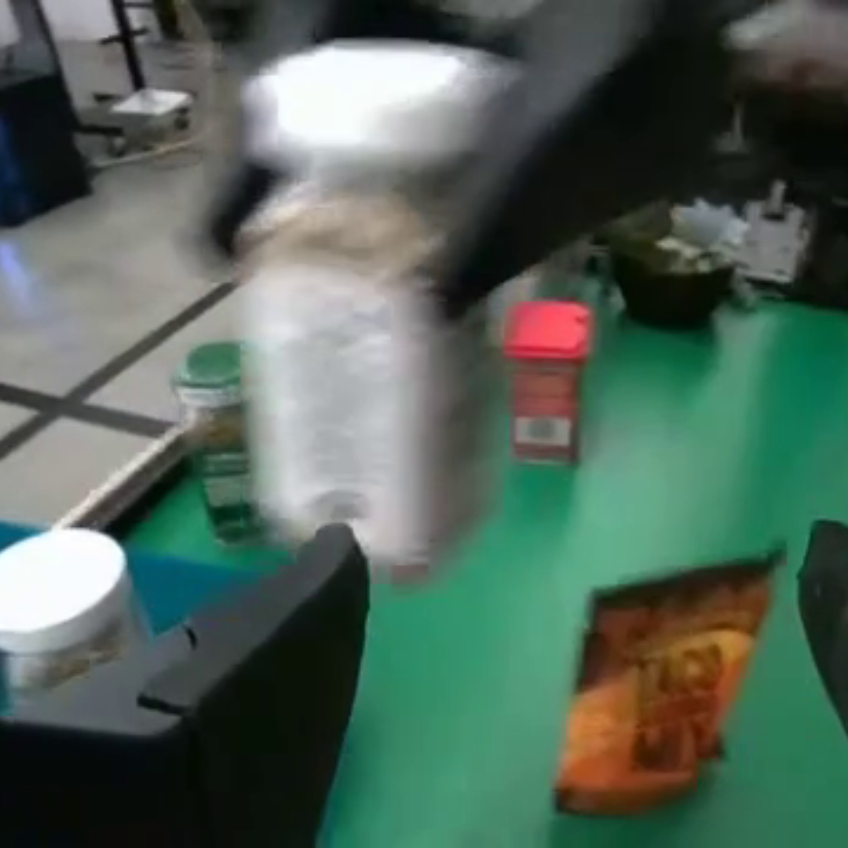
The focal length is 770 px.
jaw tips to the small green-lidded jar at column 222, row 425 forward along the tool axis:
10.1 inches
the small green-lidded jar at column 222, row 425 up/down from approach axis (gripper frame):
down by 2.7 inches
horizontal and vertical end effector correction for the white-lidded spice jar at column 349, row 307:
left by 1.6 inches, up by 1.2 inches
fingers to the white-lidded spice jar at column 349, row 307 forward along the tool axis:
1.6 inches
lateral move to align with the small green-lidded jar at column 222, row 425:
left by 6.0 inches
